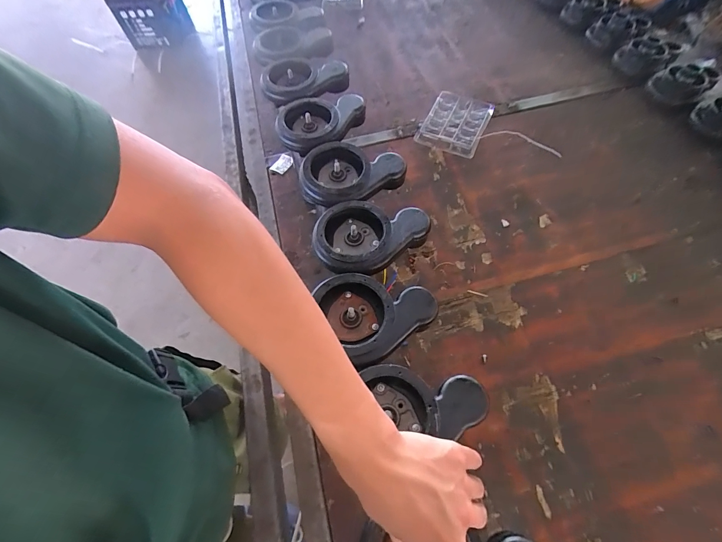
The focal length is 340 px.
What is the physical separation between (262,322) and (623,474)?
0.583 m

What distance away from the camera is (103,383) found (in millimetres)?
262

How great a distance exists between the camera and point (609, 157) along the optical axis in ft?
2.564

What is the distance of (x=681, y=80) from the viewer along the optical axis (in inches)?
33.00

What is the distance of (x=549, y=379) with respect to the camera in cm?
56.8

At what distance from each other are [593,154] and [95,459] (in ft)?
3.270

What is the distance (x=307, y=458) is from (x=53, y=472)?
1.169 feet

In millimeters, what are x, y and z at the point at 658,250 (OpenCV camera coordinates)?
(593, -40, 680)

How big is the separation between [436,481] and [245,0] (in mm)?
1454

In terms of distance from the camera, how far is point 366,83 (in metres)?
0.933

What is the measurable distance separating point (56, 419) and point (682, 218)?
1.014 metres

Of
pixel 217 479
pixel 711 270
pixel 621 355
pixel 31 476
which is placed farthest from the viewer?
pixel 711 270

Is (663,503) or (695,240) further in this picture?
(695,240)

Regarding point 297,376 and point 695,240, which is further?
point 695,240

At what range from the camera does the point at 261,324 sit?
244mm

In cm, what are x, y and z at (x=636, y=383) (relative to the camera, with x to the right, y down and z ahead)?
(45.1, 18.3, 55.9)

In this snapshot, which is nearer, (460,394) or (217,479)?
(460,394)

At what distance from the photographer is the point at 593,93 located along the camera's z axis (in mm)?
903

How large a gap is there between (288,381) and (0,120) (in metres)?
0.214

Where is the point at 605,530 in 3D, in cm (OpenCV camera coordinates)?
(33.5, 35.5, 46.7)

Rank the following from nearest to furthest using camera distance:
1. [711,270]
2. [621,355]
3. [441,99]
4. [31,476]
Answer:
[31,476]
[621,355]
[711,270]
[441,99]

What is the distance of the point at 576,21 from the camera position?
1.130 meters

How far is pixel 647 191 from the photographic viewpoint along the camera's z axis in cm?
74.2
